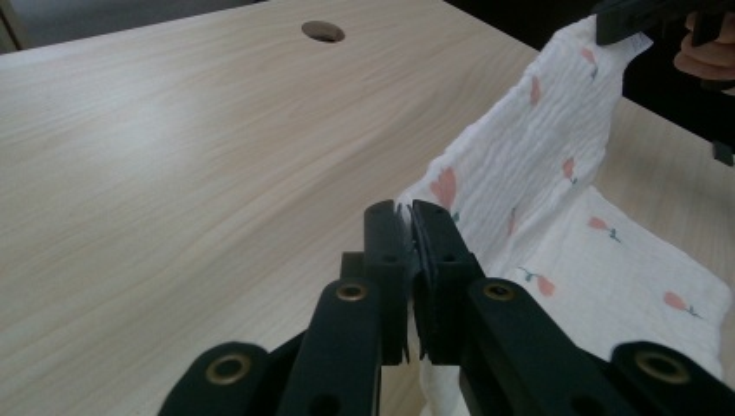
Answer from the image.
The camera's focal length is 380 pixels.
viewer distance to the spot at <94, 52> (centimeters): 31.0
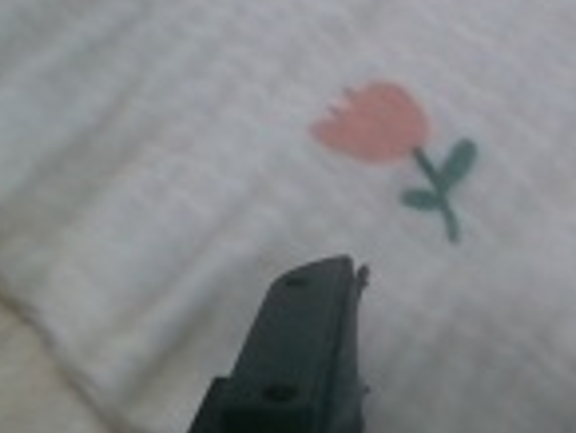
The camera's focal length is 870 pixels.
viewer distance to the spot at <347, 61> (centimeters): 14.4
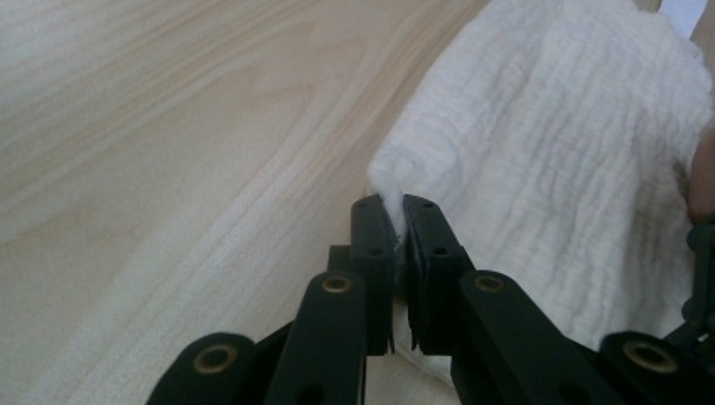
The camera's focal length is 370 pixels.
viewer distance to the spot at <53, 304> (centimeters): 9.4
